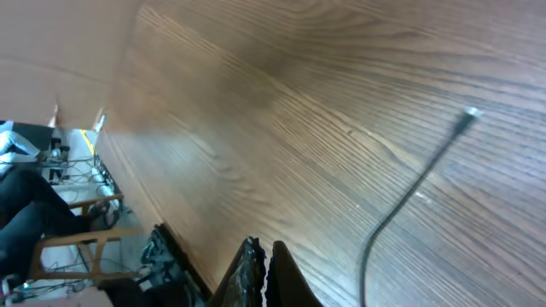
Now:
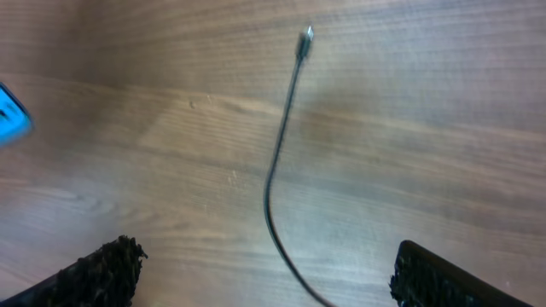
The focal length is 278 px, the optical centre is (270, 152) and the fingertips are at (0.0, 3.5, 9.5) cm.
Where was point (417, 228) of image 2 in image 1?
out of view
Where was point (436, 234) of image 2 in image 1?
out of view
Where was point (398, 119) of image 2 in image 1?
out of view
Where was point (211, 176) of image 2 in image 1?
[333, 199]
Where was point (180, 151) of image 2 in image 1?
[318, 164]
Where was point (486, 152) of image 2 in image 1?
out of view
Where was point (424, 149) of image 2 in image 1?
out of view
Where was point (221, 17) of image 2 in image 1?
[418, 75]
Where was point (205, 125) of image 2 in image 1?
[352, 155]
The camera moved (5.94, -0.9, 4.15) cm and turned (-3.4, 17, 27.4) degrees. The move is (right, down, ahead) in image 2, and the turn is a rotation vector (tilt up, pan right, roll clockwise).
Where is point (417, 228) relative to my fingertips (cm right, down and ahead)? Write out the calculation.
Same point in image 1: out of view, so can't triangulate
Estimated depth: about 26.7 cm
Right of the camera: about 14.3 cm
Down from the camera: about 7.4 cm
From the fingertips = (right, down, depth) - fingertips = (14.3, 7.4, 26.7) - (0.0, 3.5, 9.5) = (14.3, 3.9, 17.2) cm
Is that point where the fingertips would close? no
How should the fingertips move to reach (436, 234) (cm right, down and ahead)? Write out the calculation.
Same point in image 1: out of view, so can't triangulate
Estimated depth: about 26.3 cm
Right of the camera: about 15.9 cm
Down from the camera: about 7.8 cm
From the fingertips = (right, down, depth) - fingertips = (15.9, 7.8, 26.3) - (0.0, 3.5, 9.5) = (15.9, 4.3, 16.8) cm
Is that point where the fingertips would close? no
